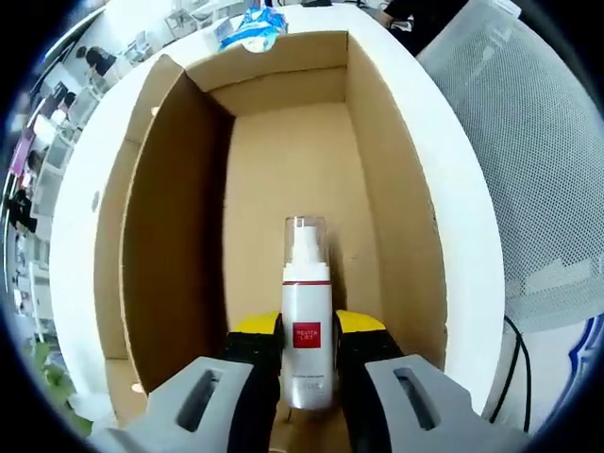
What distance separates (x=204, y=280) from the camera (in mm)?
142

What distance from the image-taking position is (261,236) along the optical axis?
0.160m

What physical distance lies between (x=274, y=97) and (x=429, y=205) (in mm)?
185

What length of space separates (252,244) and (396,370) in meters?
0.137

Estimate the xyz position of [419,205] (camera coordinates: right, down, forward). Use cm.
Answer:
(4.7, -0.8, 7.6)

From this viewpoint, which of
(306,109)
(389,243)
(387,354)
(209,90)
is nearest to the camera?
(387,354)

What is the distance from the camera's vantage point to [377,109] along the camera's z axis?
104mm

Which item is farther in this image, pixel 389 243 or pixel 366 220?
pixel 366 220

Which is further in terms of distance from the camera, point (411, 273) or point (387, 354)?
point (411, 273)

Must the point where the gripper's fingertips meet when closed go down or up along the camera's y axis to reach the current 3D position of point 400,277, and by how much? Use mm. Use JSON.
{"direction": "up", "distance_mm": 20}

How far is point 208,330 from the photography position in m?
0.130

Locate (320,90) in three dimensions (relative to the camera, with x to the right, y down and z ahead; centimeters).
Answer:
(1.1, -13.7, 17.1)

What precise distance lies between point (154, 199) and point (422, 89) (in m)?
0.327

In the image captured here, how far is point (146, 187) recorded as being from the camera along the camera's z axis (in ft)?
0.309

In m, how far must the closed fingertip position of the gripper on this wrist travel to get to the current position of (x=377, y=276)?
0.061

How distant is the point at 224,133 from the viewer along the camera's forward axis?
18.6 centimetres

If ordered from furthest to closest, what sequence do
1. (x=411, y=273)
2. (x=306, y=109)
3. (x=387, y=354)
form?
(x=306, y=109) → (x=411, y=273) → (x=387, y=354)

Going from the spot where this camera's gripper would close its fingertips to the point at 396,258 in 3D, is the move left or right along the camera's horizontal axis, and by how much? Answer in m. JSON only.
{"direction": "right", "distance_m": 0.054}

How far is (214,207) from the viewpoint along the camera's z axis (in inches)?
6.53

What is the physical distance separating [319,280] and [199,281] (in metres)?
0.098

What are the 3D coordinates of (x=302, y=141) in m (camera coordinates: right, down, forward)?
(-0.007, -0.080, 0.180)

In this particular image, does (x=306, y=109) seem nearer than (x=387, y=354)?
No

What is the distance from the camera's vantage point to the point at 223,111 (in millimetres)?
177

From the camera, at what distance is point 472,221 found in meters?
0.151

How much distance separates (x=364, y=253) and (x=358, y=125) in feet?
0.361

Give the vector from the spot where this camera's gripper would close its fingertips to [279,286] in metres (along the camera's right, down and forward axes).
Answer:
(-0.020, -0.002, 0.025)

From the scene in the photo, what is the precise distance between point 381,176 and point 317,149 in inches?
3.07
